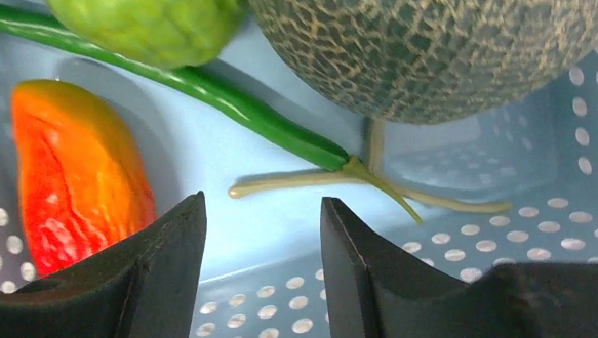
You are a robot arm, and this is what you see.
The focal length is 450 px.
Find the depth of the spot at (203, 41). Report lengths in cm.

15 centimeters

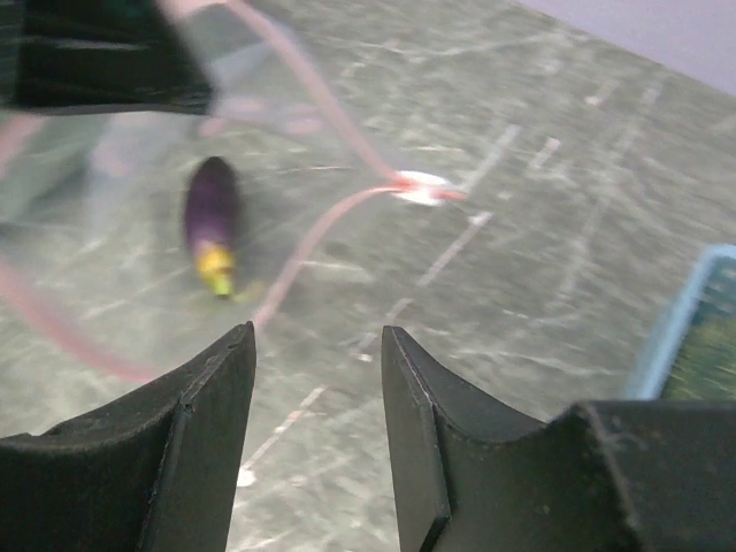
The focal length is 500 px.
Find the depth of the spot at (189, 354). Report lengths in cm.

40 centimeters

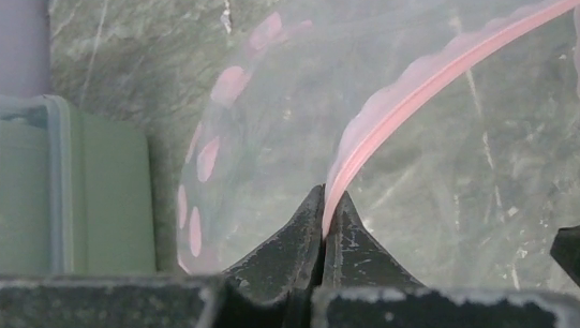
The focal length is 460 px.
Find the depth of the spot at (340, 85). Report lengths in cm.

39 centimeters

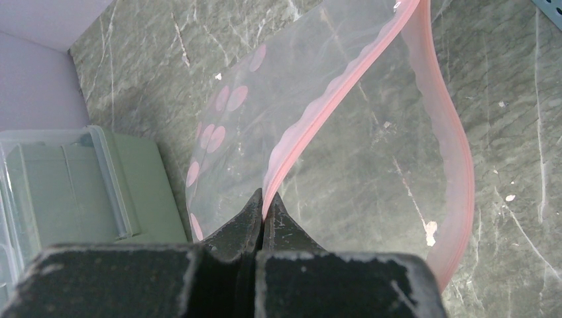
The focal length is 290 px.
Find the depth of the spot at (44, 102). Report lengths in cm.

56 centimeters

